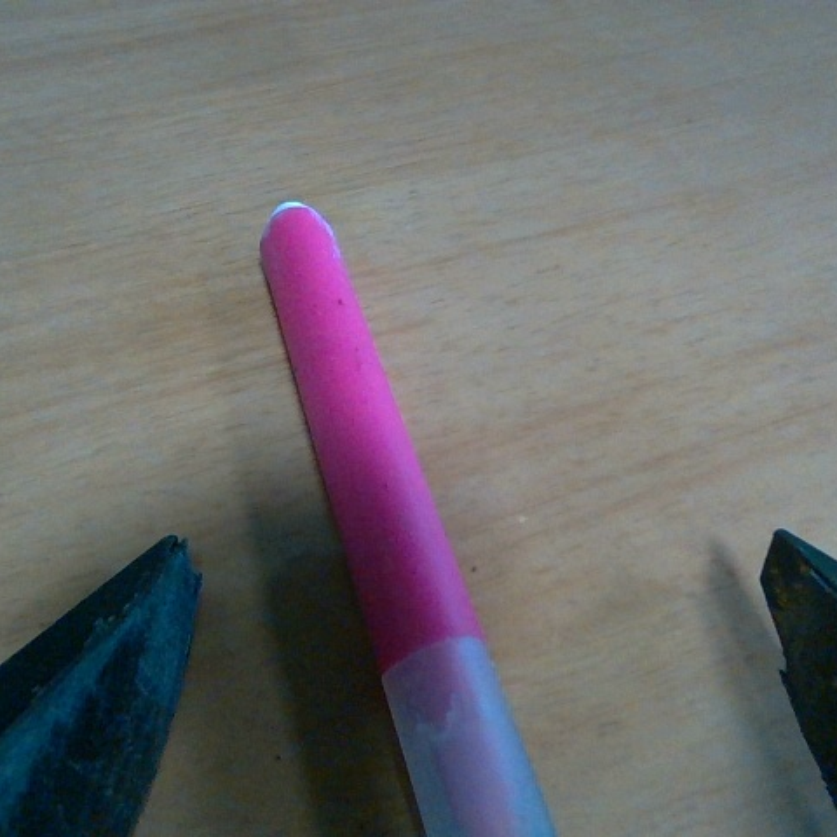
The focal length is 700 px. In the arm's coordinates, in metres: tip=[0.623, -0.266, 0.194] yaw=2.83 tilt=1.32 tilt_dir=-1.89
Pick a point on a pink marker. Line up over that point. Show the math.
Pink marker: pixel (367, 454)
Spot straight below the gripper: (463, 574)
Offset right in the image ≈ -0.015 m
Offset up in the image ≈ 0.018 m
Image right, in the arm's axes = (cos(yaw), sin(yaw)) = (cos(2.83), sin(2.83)) = (-0.952, 0.307)
Image up, in the arm's axes = (-sin(yaw), cos(yaw)) = (-0.307, -0.952)
Move = offset right · image right + offset up · image up = -0.015 · (-0.952, 0.307) + 0.018 · (-0.307, -0.952) = (0.009, -0.022) m
Target = tip + move = (0.623, -0.266) + (0.009, -0.022) = (0.632, -0.288) m
Distance to move = √(0.009² + (-0.022)²) = 0.024 m
Lined up to begin with (within 0.02 m)? 0.024 ≥ 0.02, so no
